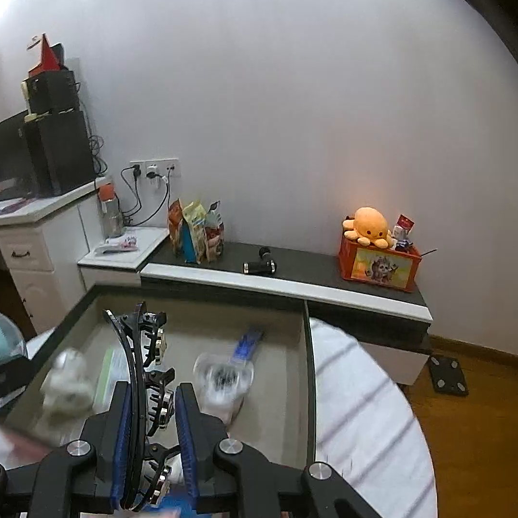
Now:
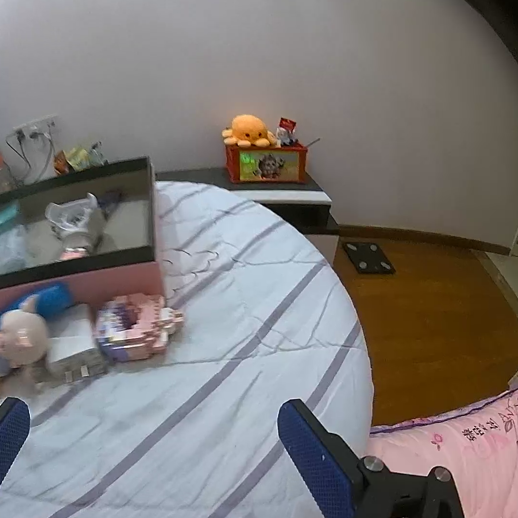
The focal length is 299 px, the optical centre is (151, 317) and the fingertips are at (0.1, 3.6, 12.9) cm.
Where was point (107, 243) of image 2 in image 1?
[248, 412]
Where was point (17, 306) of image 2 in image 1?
[154, 511]
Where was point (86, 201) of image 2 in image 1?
[239, 360]
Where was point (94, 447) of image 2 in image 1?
out of view
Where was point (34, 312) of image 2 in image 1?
out of view
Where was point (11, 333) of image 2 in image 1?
out of view
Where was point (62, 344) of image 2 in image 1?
out of view
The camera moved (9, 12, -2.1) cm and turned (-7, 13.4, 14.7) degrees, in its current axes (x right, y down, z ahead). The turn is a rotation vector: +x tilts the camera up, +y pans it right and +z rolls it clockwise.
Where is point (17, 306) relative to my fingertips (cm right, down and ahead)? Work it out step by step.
In image 1: (154, 511)
Lens distortion: too large to triangulate
Estimated depth: about 21.5 cm
Right of the camera: about -10.4 cm
Down from the camera: about -0.8 cm
Offset = (right, down, depth) - fingertips = (-10.4, -0.8, 21.5) - (0.1, 3.6, 12.9) = (-10.5, -4.4, 8.6) cm
Between the fingers? no
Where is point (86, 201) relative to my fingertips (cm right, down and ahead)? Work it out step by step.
In image 1: (239, 360)
Lens distortion: too large to triangulate
Estimated depth: about 29.4 cm
Right of the camera: about -6.9 cm
Down from the camera: about -12.3 cm
Offset = (right, down, depth) - fingertips = (-6.9, -12.3, 29.4) - (0.1, 3.6, 12.9) = (-7.0, -15.9, 16.5) cm
Between the fingers? no
